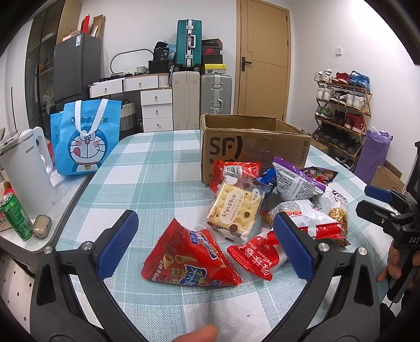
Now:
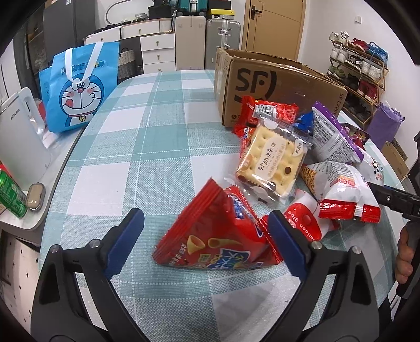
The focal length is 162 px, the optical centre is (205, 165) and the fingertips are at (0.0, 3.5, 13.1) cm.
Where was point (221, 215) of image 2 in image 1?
[180, 239]
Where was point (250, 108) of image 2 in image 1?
[220, 170]
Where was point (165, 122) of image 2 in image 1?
[157, 179]
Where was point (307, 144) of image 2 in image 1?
[263, 192]
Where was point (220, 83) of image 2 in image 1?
[201, 146]
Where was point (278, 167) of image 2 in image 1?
[239, 212]
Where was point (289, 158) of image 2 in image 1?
[248, 205]
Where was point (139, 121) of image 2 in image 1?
[137, 177]
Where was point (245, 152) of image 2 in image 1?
[213, 204]
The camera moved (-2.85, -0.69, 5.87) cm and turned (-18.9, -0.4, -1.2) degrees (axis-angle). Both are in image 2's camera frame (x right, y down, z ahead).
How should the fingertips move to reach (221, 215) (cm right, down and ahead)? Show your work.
In image 1: (180, 239)
Lens distortion: small
Without the rotation = (180, 239) rotated by (18.9, 0.4, 1.2) degrees = (182, 181)
Disparity in x = 182 − 221 = -39 px
Pixels from centre = 182 − 205 = -23 px
Depth = (focal length × move right − pixels from centre × move ahead) / disparity = (162 × (-2.85) − (-23) × 5.87) / (-39) = (-461.7 − (-135.01)) / (-39) = -326.69 / (-39) = 8.4 cm
Right of the camera = (x − centre x) × depth / focal length = (221 − 205) × 8.4 / 162 = 0.8 cm
Down from the camera = (y − centre y) × depth / focal length = (215 − 165) × 8.4 / 162 = 2.6 cm
From the fingertips = (right, down, depth) − fingertips = (0.8, 2.6, 8.4) − (0.0, 3.5, 13.1) = (0.8, -0.9, -4.7) cm
Would closing now pinch that exact spot? no
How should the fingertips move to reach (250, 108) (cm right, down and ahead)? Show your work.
In image 1: (220, 170)
Lens distortion: too large to triangulate
Depth ≈ 18.1 cm
Right of the camera ≈ 5.4 cm
Down from the camera ≈ -6.7 cm
From the fingertips = (right, down, depth) − fingertips = (5.4, -6.7, 18.1) − (0.0, 3.5, 13.1) = (5.4, -10.2, 5.0) cm
Would closing now pinch that exact spot? no
